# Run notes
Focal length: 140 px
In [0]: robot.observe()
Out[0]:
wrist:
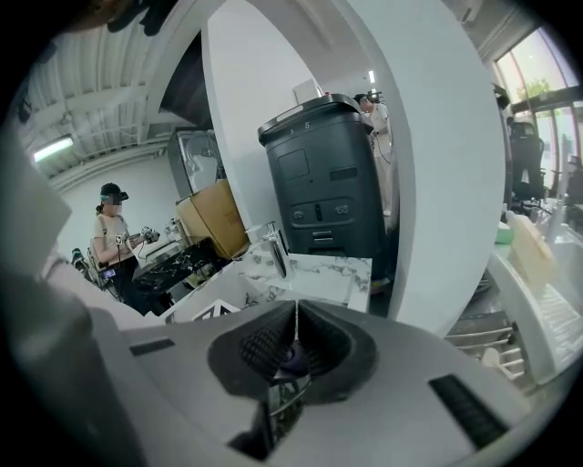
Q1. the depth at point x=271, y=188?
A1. I'd estimate 96.6 cm.

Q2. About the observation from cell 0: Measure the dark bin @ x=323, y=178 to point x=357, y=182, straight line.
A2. Roughly 14.6 cm.

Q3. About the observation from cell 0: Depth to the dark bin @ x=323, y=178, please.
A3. About 57.4 cm from the camera.

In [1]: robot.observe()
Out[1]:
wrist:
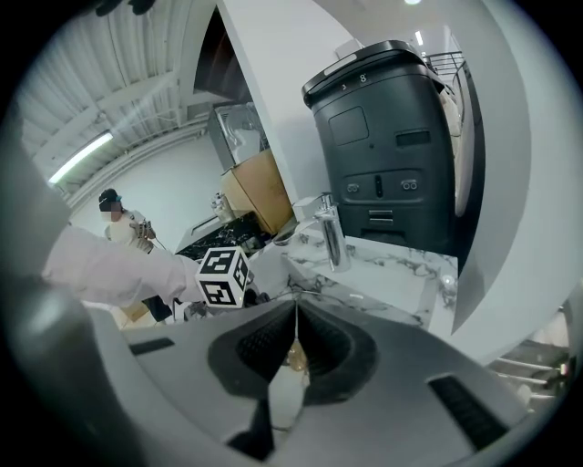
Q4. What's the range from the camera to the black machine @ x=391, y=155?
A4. Looks like 38.0 cm.

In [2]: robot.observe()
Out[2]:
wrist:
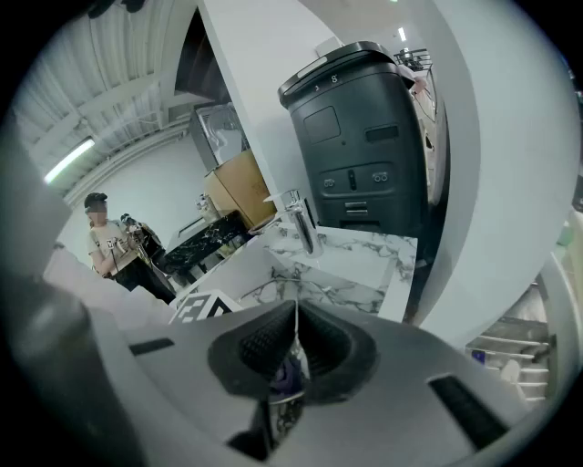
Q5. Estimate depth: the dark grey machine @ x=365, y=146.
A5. Around 42.1 cm.

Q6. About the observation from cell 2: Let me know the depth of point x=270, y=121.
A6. 65.6 cm.

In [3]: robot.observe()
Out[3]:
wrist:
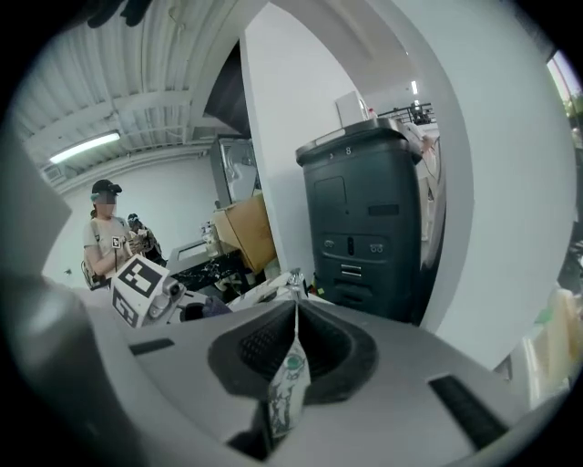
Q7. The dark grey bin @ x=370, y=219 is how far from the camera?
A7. 50.4 cm, roughly.

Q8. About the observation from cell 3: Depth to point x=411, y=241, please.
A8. Its depth is about 44.9 cm.

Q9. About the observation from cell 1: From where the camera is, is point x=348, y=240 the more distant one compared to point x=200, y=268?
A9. Yes

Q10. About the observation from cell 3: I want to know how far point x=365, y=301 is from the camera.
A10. It's roughly 61.4 cm from the lens.

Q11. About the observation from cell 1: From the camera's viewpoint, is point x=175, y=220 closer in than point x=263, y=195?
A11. No

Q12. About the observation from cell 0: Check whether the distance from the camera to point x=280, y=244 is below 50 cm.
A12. Yes

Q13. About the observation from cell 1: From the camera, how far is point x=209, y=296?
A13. It's roughly 19.0 cm from the lens.

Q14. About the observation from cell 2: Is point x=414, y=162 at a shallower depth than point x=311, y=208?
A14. Yes

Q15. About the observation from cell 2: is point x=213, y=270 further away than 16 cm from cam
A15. Yes

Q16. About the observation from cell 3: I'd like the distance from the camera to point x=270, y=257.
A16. That's 94.9 cm.

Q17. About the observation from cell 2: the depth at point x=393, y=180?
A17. Roughly 42.8 cm.

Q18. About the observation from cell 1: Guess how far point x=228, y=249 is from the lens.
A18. Somewhere near 22.2 cm.

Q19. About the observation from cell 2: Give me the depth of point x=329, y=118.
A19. I'd estimate 43.3 cm.

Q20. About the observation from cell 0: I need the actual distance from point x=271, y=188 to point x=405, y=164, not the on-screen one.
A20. It comes to 85.6 cm.

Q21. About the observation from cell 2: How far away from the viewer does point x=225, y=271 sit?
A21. That's 38.7 cm.

